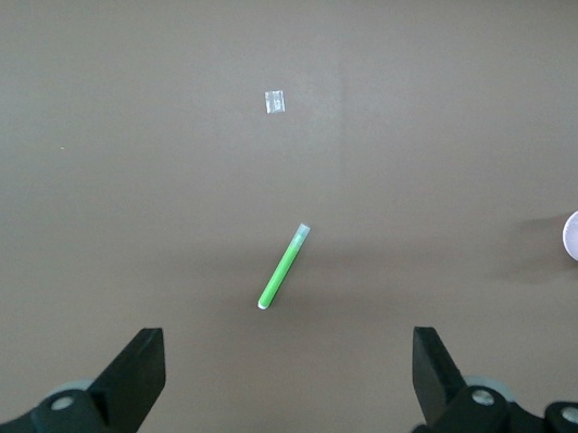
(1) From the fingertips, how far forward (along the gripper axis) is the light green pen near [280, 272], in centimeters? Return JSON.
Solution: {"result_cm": 41.7}
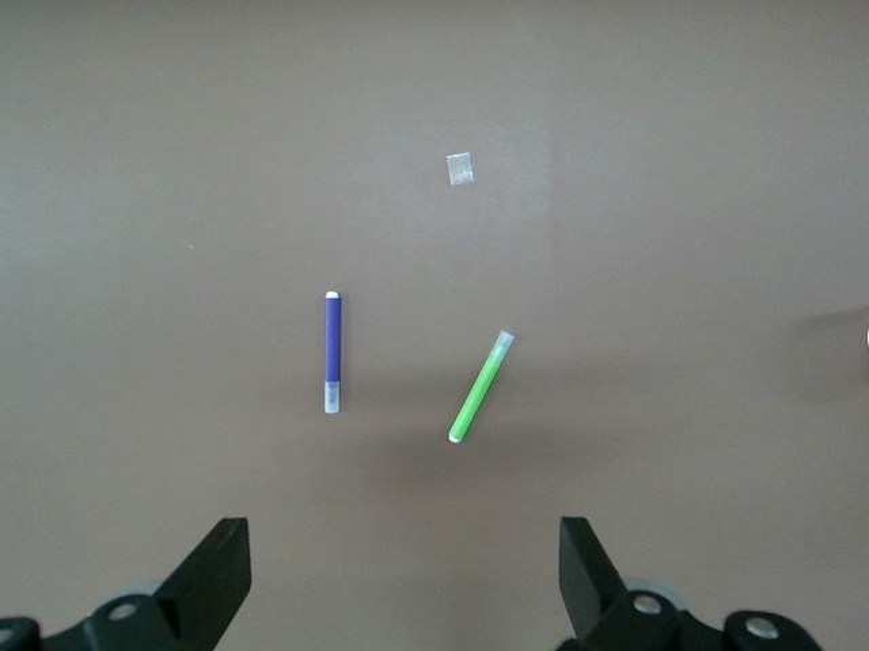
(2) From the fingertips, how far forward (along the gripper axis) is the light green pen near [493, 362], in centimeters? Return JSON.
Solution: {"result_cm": 39.6}
